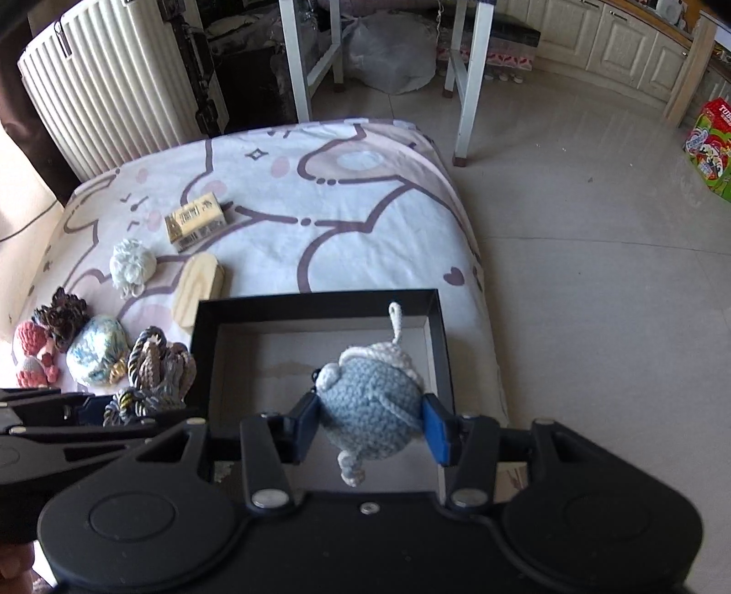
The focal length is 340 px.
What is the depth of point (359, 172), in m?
0.432
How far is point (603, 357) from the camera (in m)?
0.485
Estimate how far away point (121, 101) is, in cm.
39.5
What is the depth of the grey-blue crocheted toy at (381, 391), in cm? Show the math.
Actual span ≈ 4.2 cm
Endpoints: (321, 410), (421, 380)
Span in the image = sqrt((421 - 321)^2 + (410 - 380)^2) = 104 px
Distance from the camera = focal length * actual span / span in the image = 340 * 4.2 / 104 = 13.7 cm
